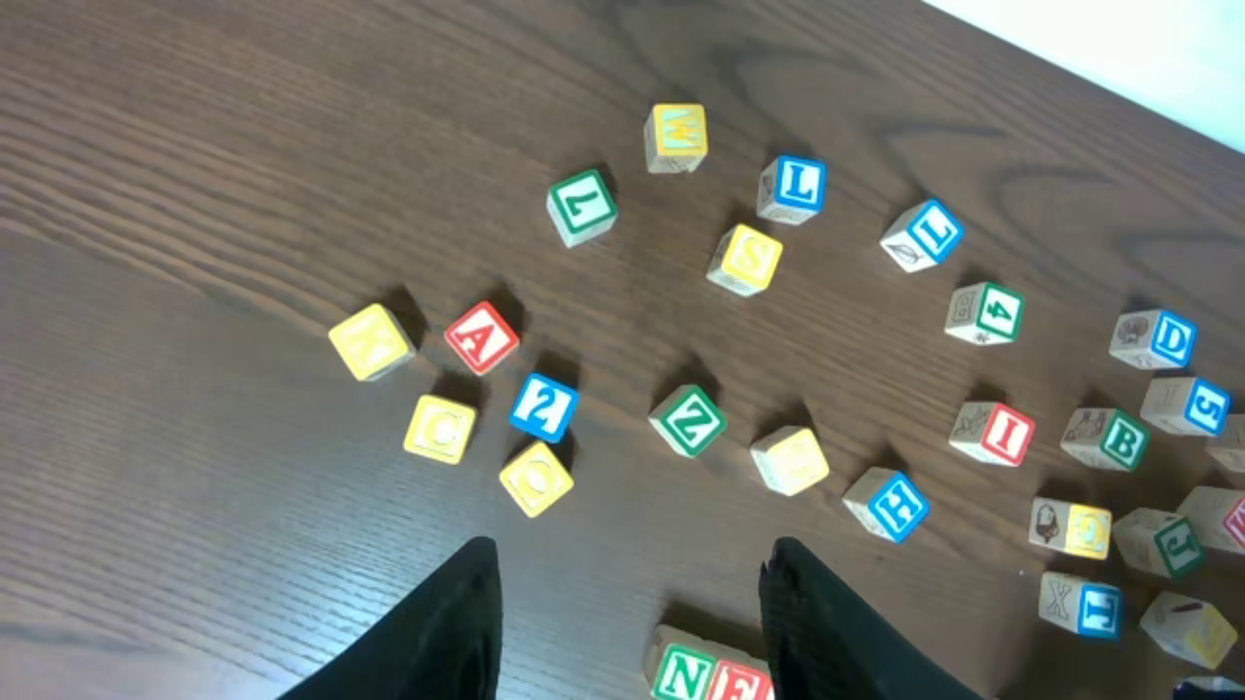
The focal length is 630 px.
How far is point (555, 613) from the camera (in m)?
0.361
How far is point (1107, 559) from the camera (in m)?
0.423
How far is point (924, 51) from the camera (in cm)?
42.9
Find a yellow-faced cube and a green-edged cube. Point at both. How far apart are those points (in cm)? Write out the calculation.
Yellow-faced cube: at (370, 339), depth ≈ 32.6 cm
Green-edged cube: at (580, 203), depth ≈ 35.0 cm
Offset in the image plane ≈ 13.1 cm
Depth offset = 35.0 − 32.6 = 2.4 cm
Distance = √(offset in the image plane² + depth offset²) = √(13.1² + 2.4²) = 13.3 cm
